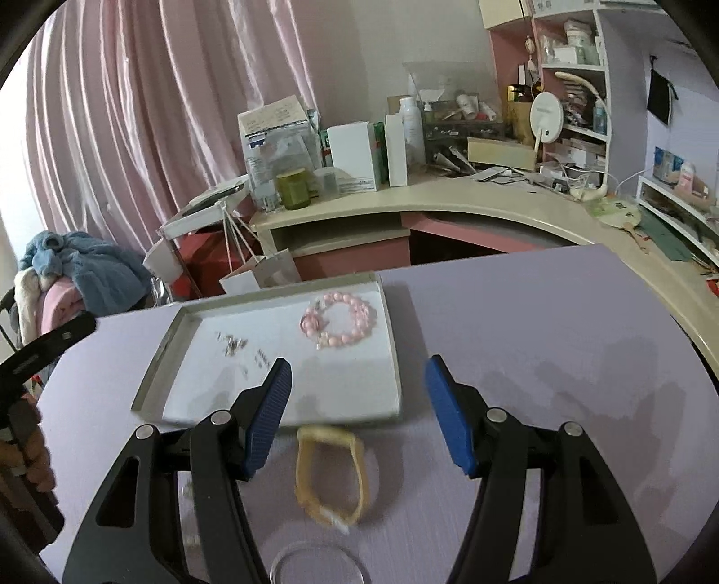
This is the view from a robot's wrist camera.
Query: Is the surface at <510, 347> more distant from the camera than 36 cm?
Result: no
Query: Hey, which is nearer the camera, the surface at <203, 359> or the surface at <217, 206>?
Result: The surface at <203, 359>, by the look of it.
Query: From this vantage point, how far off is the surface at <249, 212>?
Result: 67.7 cm from the camera.
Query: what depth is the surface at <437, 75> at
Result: It's roughly 72.1 cm from the lens.
